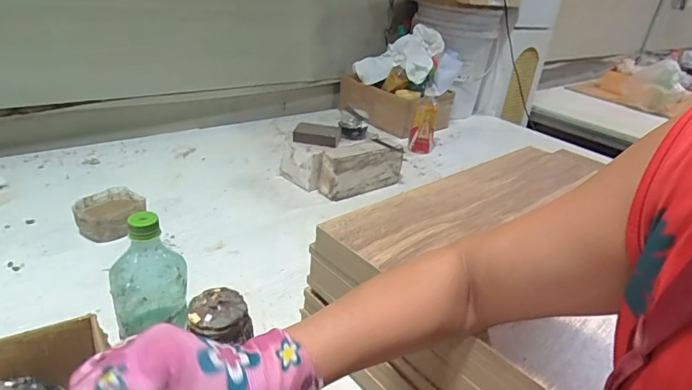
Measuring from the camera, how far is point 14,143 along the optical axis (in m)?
1.028

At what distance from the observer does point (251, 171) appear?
1.064 meters

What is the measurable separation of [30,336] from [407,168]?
36.01 inches

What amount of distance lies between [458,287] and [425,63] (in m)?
1.086

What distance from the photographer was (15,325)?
572 mm

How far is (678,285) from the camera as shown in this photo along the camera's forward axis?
0.687 ft

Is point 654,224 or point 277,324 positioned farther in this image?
point 277,324

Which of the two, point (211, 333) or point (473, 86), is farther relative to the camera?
point (473, 86)

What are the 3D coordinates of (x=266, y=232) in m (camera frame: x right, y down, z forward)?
(-0.149, 0.070, 0.833)

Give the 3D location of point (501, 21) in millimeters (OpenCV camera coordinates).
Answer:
(537, -597, 1528)

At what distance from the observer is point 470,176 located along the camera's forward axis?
2.371ft

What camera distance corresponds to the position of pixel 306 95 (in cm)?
152.0

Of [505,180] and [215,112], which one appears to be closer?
[505,180]

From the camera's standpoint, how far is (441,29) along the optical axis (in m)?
1.407

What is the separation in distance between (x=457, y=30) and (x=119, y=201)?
3.709 feet

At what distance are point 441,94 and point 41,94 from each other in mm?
1134

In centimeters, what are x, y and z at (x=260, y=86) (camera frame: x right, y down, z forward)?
(-26.7, -33.8, 138.6)

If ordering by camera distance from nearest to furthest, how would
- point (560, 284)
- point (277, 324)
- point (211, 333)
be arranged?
point (560, 284) < point (211, 333) < point (277, 324)

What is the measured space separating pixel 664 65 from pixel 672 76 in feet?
0.256

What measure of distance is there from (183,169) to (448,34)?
92.1cm

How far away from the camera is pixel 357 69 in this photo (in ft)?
4.591

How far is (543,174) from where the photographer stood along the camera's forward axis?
2.506 feet

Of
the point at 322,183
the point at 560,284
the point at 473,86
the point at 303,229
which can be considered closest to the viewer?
the point at 560,284
